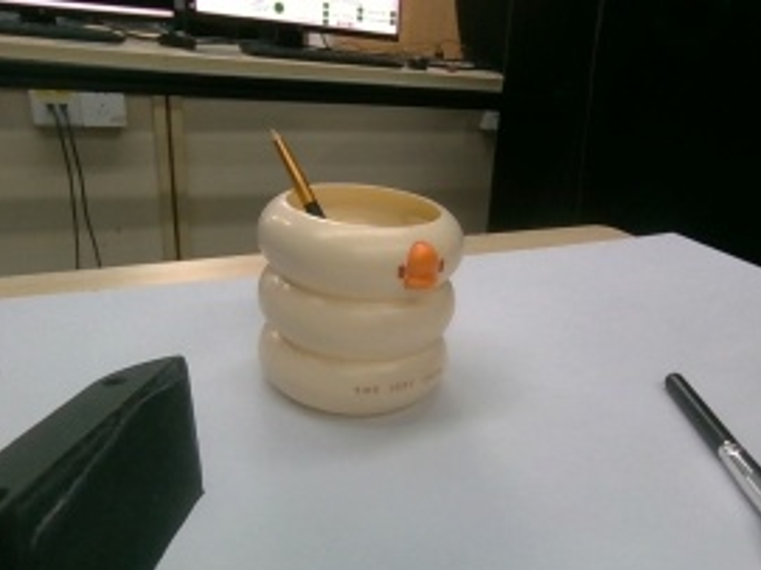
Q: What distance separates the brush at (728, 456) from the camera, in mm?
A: Roughly 304 mm.
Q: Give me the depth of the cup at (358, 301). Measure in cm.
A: Estimated at 28.0 cm.
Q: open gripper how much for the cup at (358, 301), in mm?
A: 96 mm, roughly.
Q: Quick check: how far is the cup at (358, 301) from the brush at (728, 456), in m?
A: ~0.200 m
